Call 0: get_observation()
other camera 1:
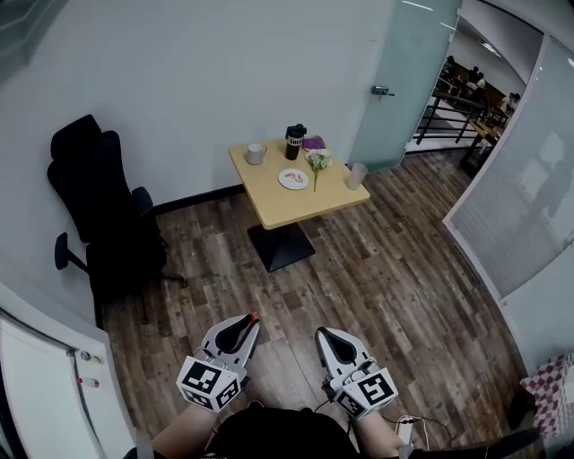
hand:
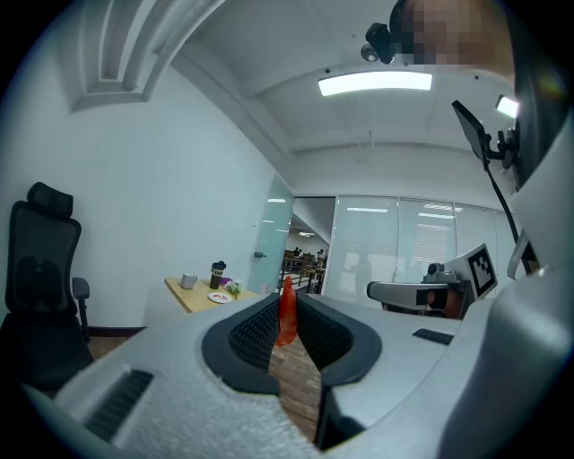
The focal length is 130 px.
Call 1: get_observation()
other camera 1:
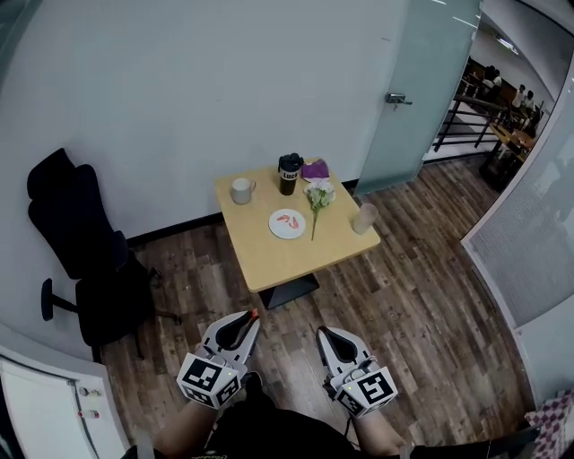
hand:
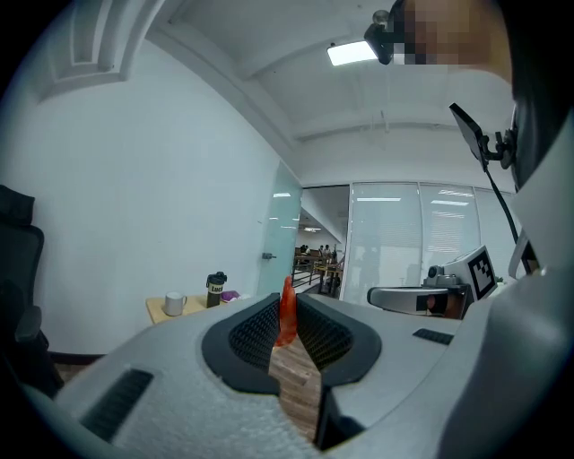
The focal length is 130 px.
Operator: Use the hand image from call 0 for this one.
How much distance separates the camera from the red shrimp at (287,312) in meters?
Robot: It's about 0.10 meters away.
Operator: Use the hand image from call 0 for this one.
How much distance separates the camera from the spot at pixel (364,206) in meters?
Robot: 2.18 meters from the camera.
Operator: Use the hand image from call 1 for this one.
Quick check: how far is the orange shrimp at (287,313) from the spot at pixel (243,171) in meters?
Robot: 1.54 meters
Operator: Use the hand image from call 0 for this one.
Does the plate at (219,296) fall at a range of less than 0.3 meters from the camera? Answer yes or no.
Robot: no
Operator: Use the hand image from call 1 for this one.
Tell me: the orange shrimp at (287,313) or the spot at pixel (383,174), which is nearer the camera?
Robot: The orange shrimp at (287,313) is nearer.
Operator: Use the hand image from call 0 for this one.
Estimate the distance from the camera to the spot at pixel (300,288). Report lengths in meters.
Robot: About 4.14 meters.
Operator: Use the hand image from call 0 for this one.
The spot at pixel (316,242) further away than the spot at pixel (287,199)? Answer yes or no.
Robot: yes
